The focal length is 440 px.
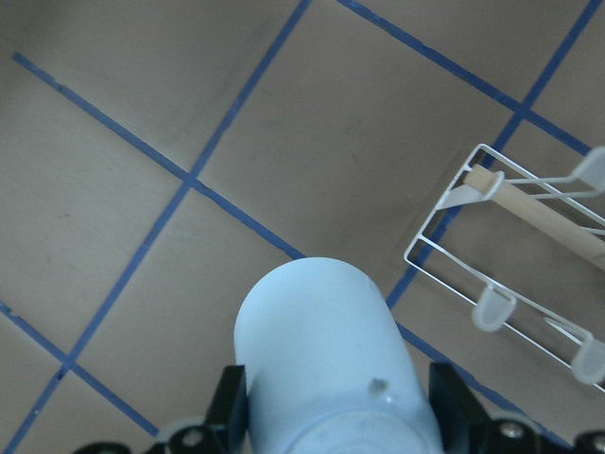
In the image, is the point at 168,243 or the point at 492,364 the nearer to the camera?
the point at 492,364

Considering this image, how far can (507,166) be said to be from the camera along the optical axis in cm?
41.6

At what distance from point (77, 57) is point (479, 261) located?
0.472 m

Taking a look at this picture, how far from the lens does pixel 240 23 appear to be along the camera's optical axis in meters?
0.454

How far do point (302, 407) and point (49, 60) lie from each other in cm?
51.0

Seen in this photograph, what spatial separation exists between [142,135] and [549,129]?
40.6cm

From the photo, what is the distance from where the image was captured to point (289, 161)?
1.460 feet

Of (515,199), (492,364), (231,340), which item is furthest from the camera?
(231,340)

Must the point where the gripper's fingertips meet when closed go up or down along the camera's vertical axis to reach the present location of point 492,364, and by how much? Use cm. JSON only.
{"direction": "down", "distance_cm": 7.2}

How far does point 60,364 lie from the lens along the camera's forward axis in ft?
1.556

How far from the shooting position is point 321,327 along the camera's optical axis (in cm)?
14.9

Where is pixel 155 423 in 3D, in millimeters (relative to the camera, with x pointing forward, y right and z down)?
(459, -156, 205)

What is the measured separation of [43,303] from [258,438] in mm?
438

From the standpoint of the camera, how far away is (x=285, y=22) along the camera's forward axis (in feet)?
1.469

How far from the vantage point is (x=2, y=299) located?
48.5cm

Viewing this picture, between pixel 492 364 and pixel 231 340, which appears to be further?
pixel 231 340

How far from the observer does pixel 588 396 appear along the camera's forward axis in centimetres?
40.3

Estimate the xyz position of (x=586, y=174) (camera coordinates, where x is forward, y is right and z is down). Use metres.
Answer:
(0.262, 0.169, -0.031)

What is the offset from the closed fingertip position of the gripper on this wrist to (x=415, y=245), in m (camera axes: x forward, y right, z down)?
(0.265, 0.096, -0.040)

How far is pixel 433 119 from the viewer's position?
0.427 metres

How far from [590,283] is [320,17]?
363 mm

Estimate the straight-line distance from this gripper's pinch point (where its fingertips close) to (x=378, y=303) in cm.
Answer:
3.6

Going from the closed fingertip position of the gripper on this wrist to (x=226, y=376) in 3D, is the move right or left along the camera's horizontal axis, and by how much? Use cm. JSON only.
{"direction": "left", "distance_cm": 3.7}

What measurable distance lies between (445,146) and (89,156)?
37.2cm

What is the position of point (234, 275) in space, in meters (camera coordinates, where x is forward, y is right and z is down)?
(0.450, -0.071, 0.050)

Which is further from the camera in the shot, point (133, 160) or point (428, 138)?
point (133, 160)

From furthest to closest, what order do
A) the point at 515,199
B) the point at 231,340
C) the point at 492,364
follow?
1. the point at 231,340
2. the point at 492,364
3. the point at 515,199
